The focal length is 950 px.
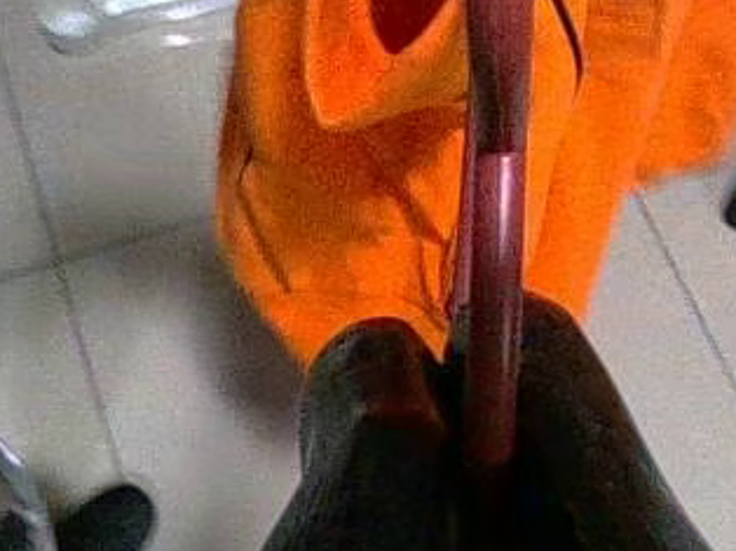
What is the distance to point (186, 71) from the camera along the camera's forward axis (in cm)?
94.6

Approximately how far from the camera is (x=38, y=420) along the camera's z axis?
82.3cm

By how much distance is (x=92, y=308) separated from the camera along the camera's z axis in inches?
33.85

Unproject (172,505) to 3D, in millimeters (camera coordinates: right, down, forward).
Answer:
(-167, 195, 799)

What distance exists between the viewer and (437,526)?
0.208ft

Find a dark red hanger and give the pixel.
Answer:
[493, 87]

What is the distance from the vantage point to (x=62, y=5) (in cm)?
93.3

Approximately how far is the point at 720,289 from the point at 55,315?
606 millimetres

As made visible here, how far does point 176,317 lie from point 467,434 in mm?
806

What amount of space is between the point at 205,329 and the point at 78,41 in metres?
0.33

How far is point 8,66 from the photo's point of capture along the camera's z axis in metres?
0.94

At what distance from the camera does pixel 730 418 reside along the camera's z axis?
813 mm

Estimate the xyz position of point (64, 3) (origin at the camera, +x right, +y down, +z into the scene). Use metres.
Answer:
(-0.300, -0.267, 0.933)

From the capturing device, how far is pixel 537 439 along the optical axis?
0.07 m
